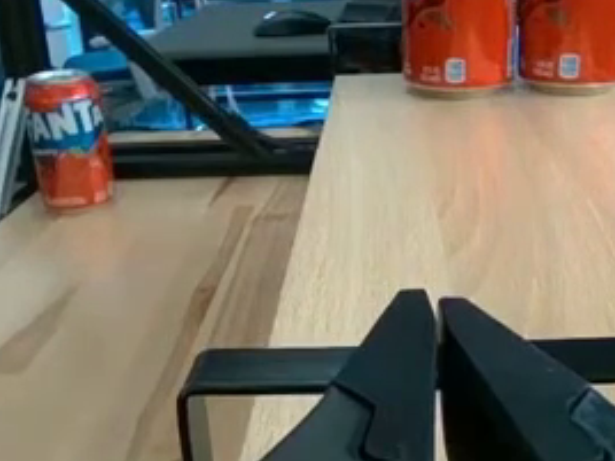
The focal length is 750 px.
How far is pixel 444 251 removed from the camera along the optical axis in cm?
23.0

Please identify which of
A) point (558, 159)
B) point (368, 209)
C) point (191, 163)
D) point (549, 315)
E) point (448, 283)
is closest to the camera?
point (549, 315)

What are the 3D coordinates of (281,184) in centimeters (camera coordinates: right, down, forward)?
(-2.4, -4.6, 74.6)

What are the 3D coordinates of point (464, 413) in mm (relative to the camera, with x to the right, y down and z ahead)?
(18, 21, 84)

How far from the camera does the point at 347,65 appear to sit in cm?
51.6

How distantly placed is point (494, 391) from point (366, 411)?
14 millimetres

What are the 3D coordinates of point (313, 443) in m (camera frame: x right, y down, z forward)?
(0.001, 0.018, 0.064)

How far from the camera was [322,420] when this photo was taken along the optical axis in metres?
0.068

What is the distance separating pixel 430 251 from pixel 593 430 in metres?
0.167

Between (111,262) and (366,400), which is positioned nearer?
(366,400)

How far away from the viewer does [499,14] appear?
0.400 m

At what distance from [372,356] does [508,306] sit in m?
0.121

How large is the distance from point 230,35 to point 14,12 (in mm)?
597

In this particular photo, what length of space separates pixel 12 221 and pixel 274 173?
0.821ft

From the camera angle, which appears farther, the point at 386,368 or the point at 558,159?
the point at 558,159

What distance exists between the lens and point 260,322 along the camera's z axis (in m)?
0.497

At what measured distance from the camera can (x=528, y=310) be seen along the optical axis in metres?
0.190

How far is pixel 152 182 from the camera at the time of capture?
2.547 ft

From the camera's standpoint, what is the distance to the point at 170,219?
0.678 meters

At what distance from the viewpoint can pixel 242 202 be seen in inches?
27.73

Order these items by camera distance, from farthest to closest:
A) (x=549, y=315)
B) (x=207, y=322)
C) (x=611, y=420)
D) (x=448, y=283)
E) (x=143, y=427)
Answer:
(x=207, y=322)
(x=143, y=427)
(x=448, y=283)
(x=549, y=315)
(x=611, y=420)

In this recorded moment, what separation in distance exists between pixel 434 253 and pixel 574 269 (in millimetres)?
42

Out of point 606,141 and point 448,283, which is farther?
point 606,141
